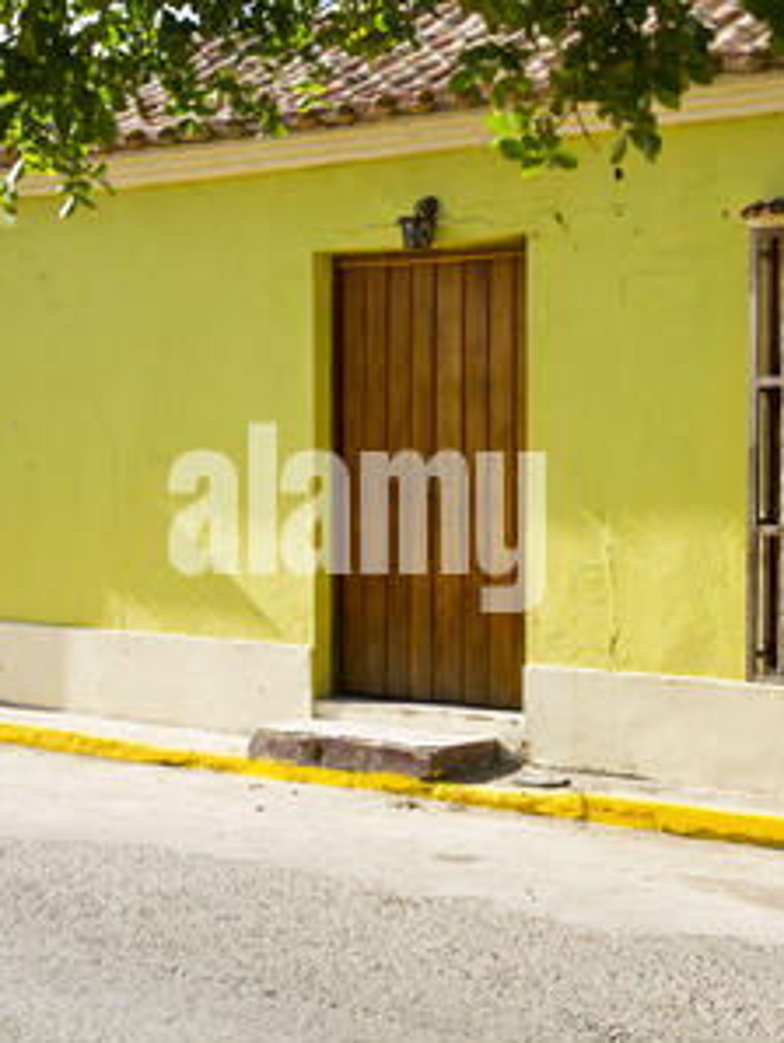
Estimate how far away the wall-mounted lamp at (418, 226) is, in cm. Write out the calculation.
Opposite edges: (422, 197), (422, 249)
Real size ≈ 26.7 cm
Size in the image = 249 - 197 = 52 px
Focal length ≈ 1720 px
Depth = focal length * real size / size in the image = 1720 * 26.7 / 52 = 883.2 cm
